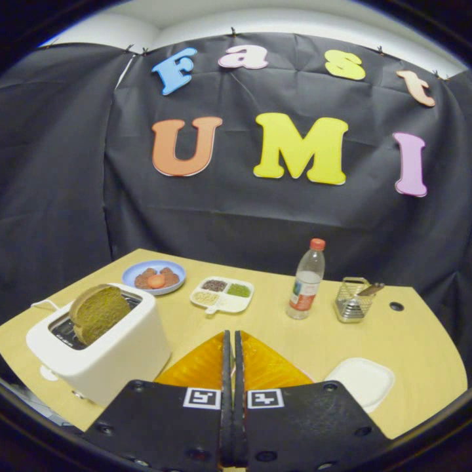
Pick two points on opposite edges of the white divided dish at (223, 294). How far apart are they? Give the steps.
True size ~ 16.6 cm
Edges: (192, 295), (252, 295)
Size in pixels = 252 - 192 = 60 px
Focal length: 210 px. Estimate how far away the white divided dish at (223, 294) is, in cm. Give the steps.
Depth = focal length * true size / size in pixels = 210 * 16.6 / 60 = 58.1 cm
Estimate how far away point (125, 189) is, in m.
0.837
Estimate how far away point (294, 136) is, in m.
0.697
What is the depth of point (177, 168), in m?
0.805
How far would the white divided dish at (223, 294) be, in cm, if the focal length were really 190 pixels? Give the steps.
Depth = focal length * true size / size in pixels = 190 * 16.6 / 60 = 52.6 cm
